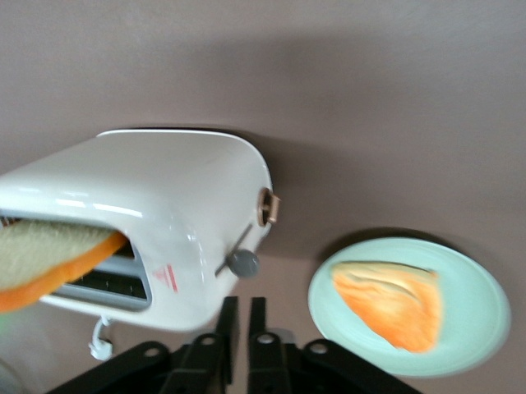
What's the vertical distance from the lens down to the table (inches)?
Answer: 12.3 inches
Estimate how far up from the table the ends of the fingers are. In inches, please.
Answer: 8.1 inches
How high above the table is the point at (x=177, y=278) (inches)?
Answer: 6.4 inches
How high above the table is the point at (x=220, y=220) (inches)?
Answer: 5.3 inches
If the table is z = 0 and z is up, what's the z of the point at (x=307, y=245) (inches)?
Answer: 0.0 inches
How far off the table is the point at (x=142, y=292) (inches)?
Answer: 6.1 inches
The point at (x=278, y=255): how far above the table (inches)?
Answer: 0.0 inches
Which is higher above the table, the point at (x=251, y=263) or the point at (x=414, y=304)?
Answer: the point at (x=251, y=263)
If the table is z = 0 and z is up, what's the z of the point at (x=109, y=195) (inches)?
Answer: 6.1 inches
